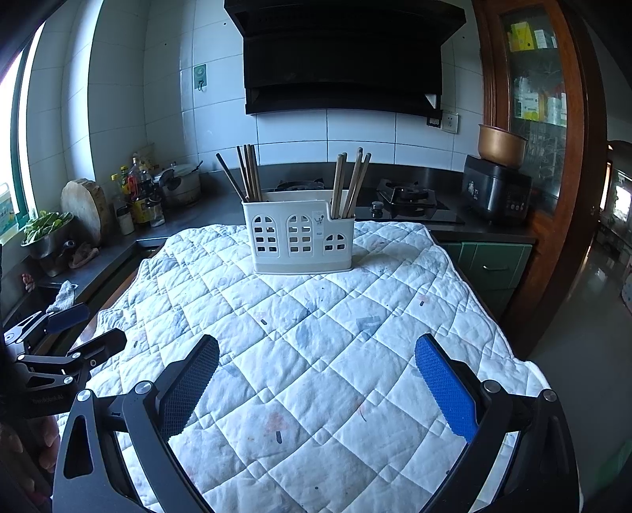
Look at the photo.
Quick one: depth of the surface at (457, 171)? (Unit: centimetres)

106.4 cm

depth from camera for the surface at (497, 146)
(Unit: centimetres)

63.8 cm

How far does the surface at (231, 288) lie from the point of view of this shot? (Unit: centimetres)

42.7 cm

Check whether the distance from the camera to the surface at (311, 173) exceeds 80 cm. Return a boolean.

True

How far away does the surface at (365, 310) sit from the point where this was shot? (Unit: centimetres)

36.9 cm

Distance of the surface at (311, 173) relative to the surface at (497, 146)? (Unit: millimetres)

841 mm

